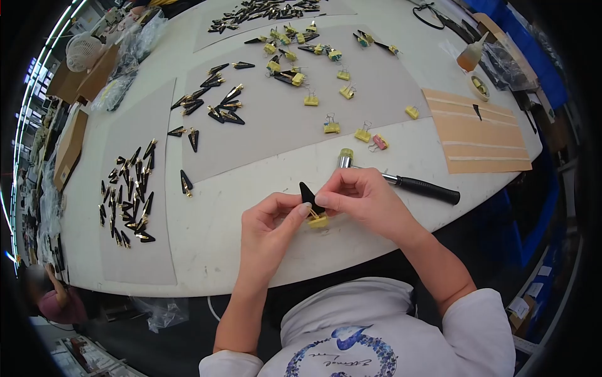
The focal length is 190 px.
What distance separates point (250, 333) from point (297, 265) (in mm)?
156

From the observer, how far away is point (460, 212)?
268 millimetres

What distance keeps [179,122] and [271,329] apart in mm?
568

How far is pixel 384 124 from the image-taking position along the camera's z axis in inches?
12.57

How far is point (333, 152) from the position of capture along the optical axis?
0.32 meters

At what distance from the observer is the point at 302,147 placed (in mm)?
324

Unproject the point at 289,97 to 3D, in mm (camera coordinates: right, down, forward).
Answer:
(-13, -181, 351)

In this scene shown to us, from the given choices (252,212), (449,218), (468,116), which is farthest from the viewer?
(468,116)

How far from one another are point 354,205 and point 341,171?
0.05 m

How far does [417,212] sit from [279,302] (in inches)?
14.55

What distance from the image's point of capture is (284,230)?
226 mm

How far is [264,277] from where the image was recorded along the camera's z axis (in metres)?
0.22

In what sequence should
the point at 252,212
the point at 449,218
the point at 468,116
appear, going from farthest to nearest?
the point at 468,116 > the point at 449,218 > the point at 252,212

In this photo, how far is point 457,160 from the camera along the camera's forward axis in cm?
28.7

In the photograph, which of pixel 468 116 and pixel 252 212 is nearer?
pixel 252 212

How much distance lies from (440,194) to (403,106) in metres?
0.19

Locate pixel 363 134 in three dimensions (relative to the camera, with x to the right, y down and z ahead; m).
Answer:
(0.116, -0.094, 0.308)

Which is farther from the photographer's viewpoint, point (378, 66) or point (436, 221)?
point (378, 66)

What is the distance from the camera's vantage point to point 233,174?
1.075ft

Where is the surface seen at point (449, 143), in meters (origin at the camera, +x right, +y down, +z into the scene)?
(0.313, -0.094, 0.295)

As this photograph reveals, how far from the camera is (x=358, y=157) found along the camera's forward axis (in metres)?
0.31

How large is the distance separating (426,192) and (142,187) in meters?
0.58
